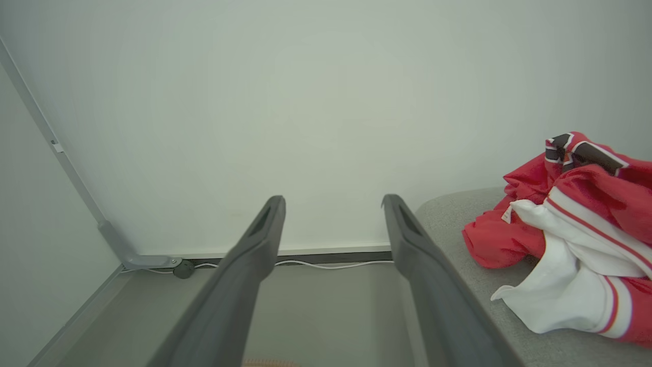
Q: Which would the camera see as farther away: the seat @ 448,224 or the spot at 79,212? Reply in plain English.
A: That would be the spot at 79,212.
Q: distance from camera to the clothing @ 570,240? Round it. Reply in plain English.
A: 22 cm or so.
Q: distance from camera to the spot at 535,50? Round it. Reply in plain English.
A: Maybe 46 cm.
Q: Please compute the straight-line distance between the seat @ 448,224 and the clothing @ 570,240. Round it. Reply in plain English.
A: About 18 cm apart.
